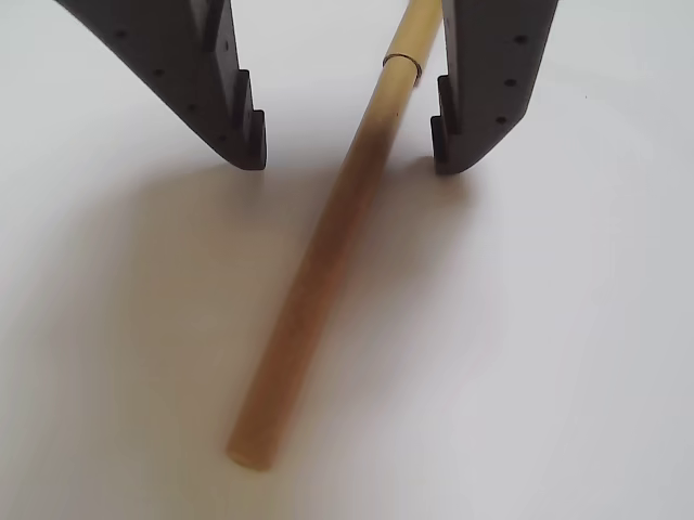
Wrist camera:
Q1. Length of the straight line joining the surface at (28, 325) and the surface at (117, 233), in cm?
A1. About 3.9 centimetres

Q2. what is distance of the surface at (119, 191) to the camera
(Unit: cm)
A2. About 9.6 centimetres

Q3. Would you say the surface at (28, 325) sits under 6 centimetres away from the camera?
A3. No

